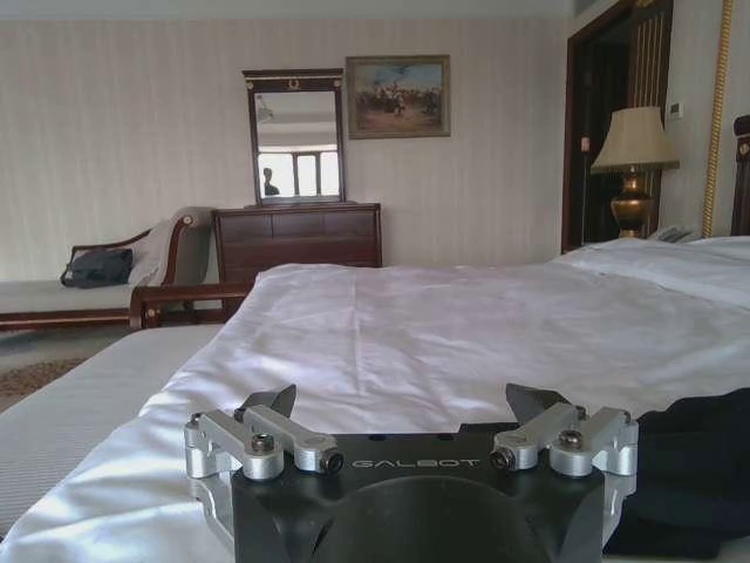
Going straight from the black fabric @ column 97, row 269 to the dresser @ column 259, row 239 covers 1.08 m.
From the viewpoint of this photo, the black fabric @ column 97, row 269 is 3.06 m away.
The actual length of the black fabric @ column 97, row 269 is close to 0.45 m.
